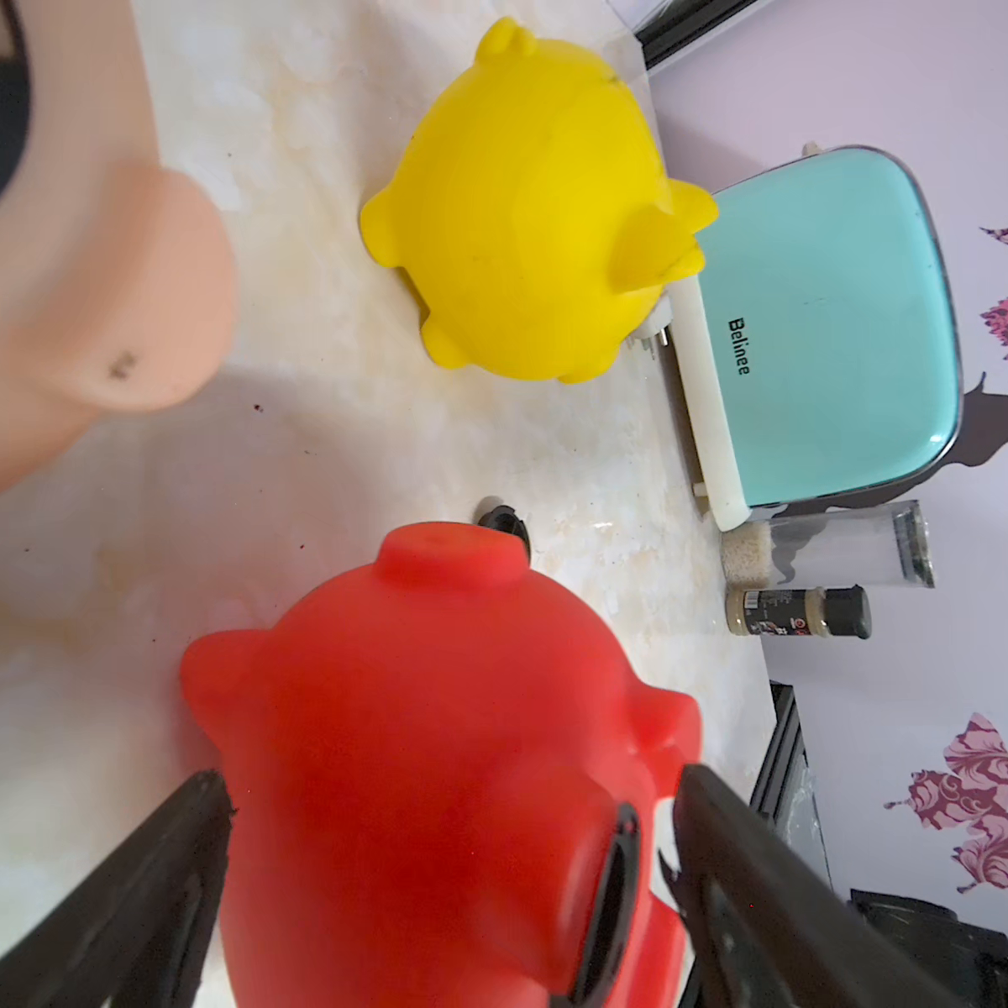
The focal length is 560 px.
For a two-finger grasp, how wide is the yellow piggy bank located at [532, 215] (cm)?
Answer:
10.5 cm.
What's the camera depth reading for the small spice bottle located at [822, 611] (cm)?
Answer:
47.8 cm.
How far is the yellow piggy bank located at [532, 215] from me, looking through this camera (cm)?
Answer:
18.9 cm.
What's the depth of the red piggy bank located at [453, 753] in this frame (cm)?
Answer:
9.6 cm.
